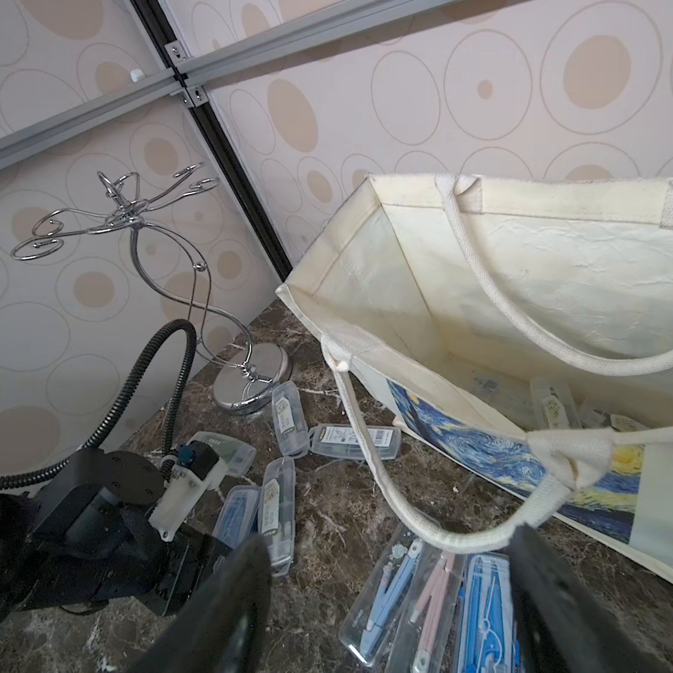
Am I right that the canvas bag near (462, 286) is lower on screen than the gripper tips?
no
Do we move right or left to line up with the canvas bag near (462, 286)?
right
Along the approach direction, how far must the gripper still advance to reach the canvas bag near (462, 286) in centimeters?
32.7
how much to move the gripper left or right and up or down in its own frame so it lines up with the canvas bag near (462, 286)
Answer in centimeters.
7.9 to the right and 5.2 down
